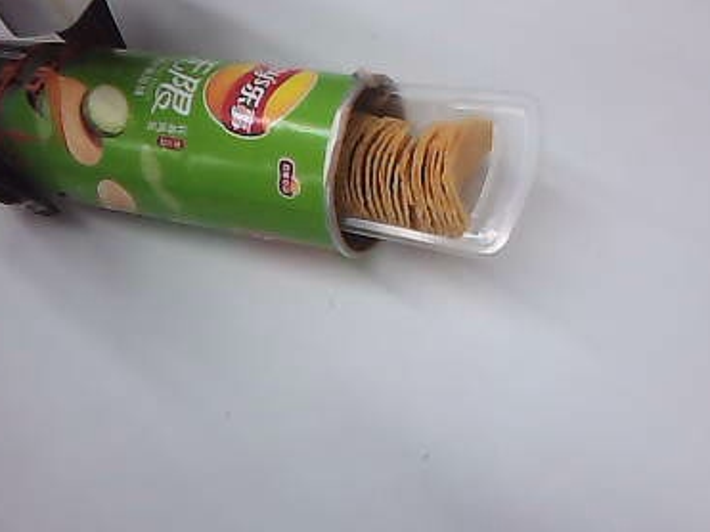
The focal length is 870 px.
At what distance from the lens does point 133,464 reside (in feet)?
1.171

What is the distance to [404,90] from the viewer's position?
38.1 cm

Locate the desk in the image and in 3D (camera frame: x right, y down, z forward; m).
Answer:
(590, 418), at (0.083, 0.053, 0.309)

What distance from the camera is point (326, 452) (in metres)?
0.333

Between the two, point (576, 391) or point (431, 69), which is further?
point (431, 69)

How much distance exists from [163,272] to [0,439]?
0.327 ft

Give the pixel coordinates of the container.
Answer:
(496, 178)

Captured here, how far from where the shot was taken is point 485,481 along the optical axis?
0.312 meters

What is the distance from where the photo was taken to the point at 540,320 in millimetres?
326

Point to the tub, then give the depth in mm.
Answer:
(198, 138), 304 mm

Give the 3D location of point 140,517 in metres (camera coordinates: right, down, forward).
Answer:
(-0.085, 0.099, 0.348)

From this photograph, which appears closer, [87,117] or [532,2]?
[87,117]

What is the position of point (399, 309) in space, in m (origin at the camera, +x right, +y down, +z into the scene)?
(0.017, 0.017, 0.345)

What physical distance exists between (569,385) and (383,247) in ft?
0.304

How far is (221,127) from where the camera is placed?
0.300 metres

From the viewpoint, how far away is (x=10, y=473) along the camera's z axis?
374 millimetres

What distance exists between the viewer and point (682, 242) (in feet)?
1.055

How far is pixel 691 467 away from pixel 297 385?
0.480ft

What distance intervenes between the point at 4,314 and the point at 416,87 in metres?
0.216

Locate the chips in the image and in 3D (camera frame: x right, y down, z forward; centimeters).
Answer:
(408,165), at (1.8, -3.3, 28.5)
